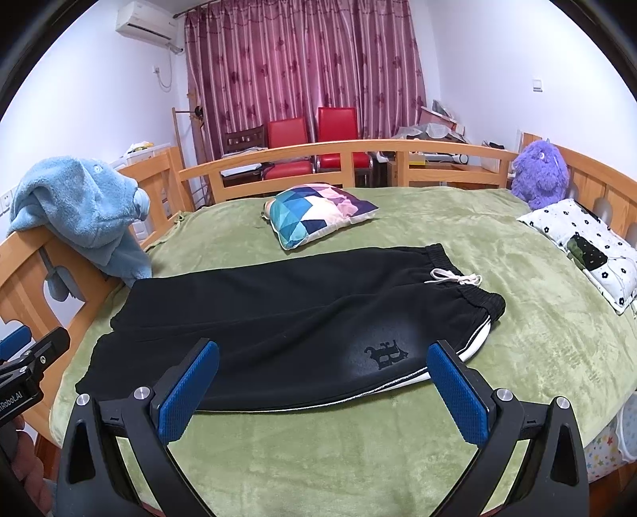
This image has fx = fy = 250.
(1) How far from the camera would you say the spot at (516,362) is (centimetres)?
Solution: 32.7 cm or so.
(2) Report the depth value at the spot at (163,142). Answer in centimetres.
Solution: 164.5 cm, roughly.
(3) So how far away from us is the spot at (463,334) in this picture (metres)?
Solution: It's roughly 0.385 m from the lens.
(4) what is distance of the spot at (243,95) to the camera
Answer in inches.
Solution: Depth: 73.2 in.
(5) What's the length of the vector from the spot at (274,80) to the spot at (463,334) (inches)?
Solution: Best guess: 98.8 in.
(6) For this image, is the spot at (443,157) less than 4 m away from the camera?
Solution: yes
